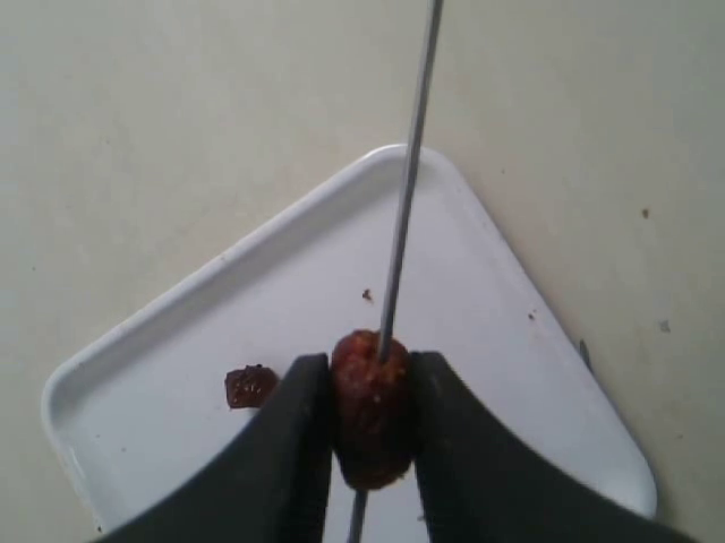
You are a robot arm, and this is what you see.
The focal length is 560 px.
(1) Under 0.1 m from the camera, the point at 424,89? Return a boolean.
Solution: False
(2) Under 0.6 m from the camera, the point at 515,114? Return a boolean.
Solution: True
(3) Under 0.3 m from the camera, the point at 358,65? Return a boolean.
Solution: True
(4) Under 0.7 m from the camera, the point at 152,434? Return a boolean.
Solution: True
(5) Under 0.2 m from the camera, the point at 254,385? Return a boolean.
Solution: False
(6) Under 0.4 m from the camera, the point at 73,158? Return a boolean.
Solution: True
